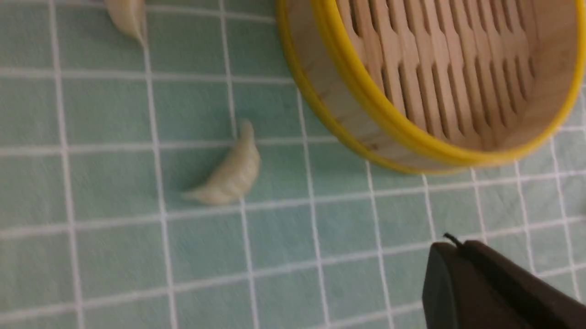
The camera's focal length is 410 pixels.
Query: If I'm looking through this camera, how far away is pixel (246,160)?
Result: ~26.3 centimeters
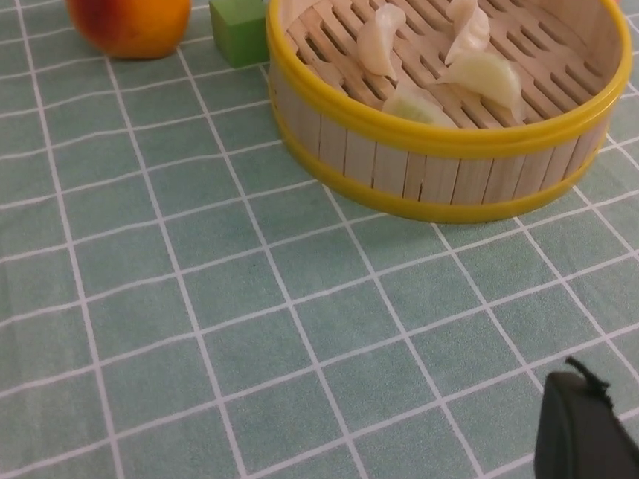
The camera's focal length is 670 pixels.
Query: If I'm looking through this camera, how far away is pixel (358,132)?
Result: ~35.7 centimeters
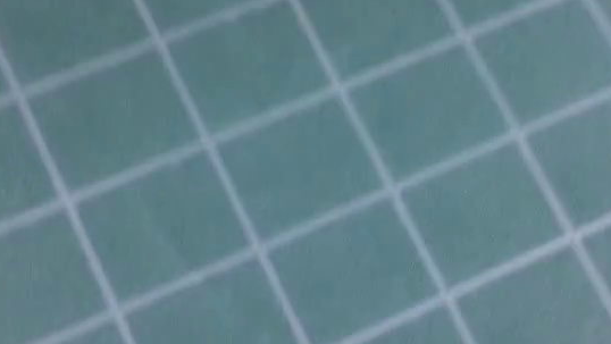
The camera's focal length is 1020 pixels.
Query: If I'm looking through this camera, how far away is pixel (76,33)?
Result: ~33.8 centimeters
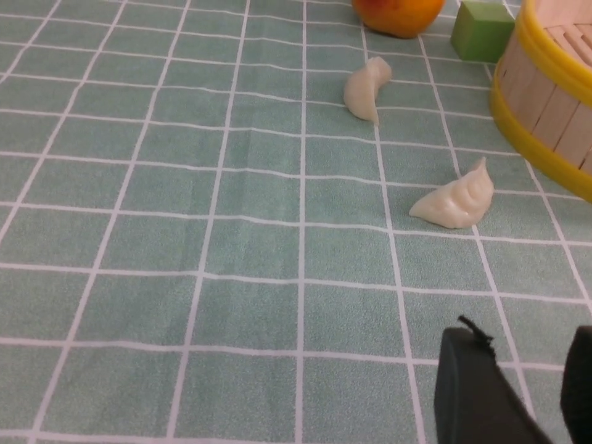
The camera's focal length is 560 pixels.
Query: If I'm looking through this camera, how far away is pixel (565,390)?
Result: ~11.0 centimeters
